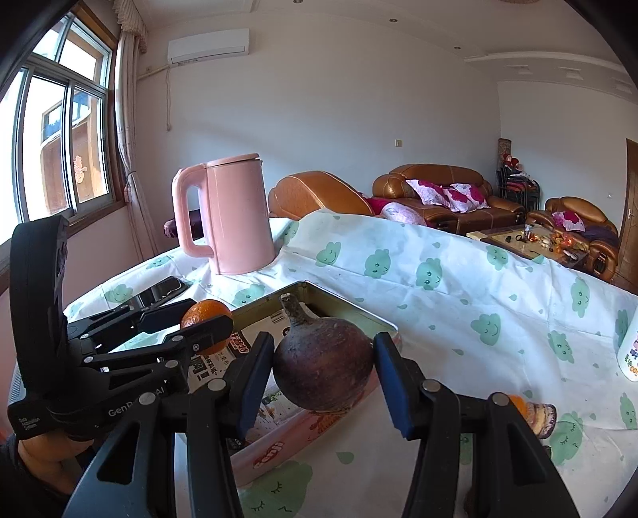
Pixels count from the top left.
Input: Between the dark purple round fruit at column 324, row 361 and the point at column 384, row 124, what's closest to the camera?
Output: the dark purple round fruit at column 324, row 361
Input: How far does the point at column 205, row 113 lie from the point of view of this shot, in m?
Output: 1.742 metres
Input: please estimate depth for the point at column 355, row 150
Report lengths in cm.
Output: 242.7 centimetres
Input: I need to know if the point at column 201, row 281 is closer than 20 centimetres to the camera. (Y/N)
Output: N
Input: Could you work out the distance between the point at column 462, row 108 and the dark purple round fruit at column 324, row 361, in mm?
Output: 4164 millimetres
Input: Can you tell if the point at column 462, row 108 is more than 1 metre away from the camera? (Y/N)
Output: Y
